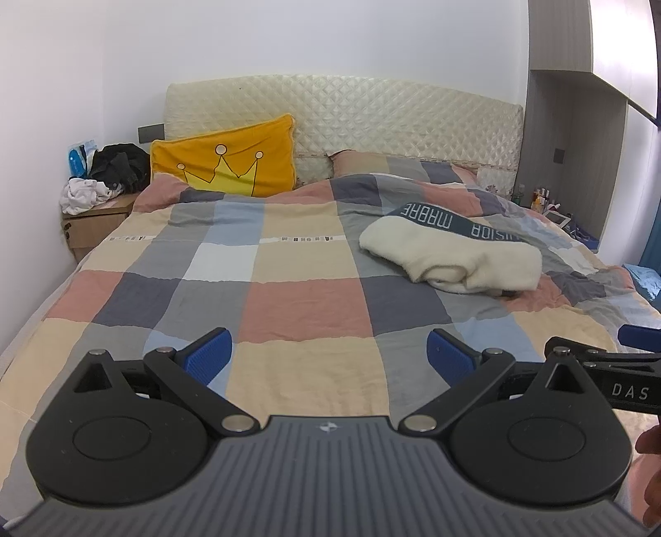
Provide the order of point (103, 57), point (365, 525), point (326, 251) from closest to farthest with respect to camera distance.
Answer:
point (365, 525) → point (326, 251) → point (103, 57)

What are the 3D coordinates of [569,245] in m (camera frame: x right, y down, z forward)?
(0.889, -0.056, 0.913)

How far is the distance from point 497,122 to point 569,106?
60.3 centimetres

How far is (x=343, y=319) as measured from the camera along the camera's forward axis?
57.5 cm

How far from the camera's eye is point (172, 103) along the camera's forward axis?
1219mm

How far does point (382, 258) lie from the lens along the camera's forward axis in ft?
2.582

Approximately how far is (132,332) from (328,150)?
1124mm

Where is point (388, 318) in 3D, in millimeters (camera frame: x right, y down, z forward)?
(106, 110, 581)

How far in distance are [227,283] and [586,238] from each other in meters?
1.713

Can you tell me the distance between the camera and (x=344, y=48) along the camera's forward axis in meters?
1.230

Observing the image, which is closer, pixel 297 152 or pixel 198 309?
pixel 198 309

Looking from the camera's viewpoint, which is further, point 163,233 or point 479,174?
point 479,174

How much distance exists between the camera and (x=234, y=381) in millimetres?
432

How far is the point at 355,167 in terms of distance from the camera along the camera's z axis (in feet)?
4.116

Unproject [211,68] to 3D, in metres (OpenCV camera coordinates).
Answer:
(-0.598, -0.946, 1.233)

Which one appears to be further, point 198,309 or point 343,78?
point 343,78

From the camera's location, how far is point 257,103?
123.6 cm

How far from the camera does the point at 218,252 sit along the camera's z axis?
0.787 meters

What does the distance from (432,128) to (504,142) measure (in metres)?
0.428

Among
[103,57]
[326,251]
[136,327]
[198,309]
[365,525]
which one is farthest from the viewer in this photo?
[103,57]

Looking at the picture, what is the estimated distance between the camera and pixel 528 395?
6.3cm

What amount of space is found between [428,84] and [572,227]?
3.513 feet

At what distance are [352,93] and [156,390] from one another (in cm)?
142.4
